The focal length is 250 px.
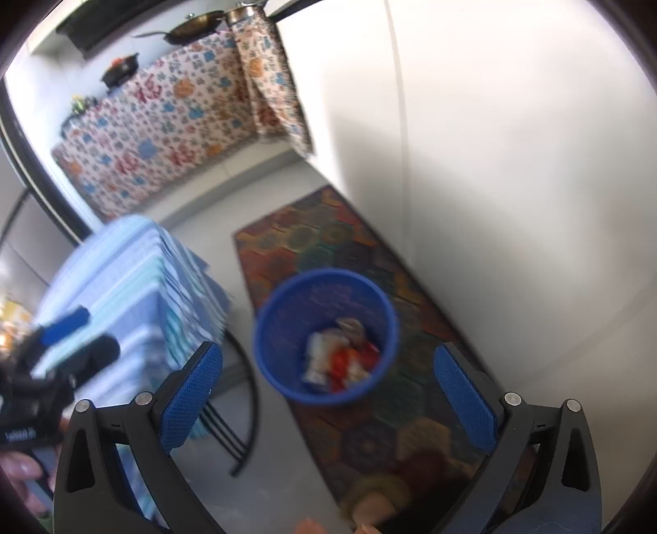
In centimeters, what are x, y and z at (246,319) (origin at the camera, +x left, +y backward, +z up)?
(25.8, -77.3, -15.9)

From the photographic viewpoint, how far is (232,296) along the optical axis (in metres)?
0.839

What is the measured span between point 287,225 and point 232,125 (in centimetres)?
53.3

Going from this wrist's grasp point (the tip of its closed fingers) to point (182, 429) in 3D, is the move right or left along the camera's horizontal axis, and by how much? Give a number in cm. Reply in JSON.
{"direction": "left", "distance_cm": 5.1}

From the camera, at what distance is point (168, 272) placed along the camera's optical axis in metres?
0.365

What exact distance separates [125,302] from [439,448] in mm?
699

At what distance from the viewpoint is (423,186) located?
39.0 cm

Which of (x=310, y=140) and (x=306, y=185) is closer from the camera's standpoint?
(x=310, y=140)

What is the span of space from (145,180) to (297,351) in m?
1.019

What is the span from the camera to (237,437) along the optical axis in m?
0.560

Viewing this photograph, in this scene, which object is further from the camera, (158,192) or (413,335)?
(158,192)

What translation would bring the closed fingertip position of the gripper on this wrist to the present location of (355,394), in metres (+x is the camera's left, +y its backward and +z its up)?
(-0.043, -0.213, -0.148)

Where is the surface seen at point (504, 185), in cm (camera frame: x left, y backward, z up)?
(-20.7, -22.4, 9.9)

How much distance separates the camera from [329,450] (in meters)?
0.515

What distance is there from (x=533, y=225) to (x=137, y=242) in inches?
23.20

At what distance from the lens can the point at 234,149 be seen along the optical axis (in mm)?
1014

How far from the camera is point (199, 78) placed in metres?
0.695

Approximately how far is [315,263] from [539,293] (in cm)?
68.5

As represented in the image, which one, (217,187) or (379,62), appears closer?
(379,62)

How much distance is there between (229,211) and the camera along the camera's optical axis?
44.75 inches

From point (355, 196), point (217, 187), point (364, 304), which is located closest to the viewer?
point (364, 304)

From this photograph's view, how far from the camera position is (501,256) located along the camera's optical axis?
0.936ft

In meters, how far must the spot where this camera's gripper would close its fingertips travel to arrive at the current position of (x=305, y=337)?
0.501

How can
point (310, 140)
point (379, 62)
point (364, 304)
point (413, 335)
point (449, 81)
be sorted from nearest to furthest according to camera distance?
point (449, 81), point (379, 62), point (364, 304), point (413, 335), point (310, 140)

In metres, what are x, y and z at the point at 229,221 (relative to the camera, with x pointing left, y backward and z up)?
(0.448, -1.091, 0.228)

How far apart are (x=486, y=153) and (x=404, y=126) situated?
0.527ft

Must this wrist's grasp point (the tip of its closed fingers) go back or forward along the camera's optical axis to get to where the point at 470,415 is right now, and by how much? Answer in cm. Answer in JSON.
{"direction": "back", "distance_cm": 6.4}
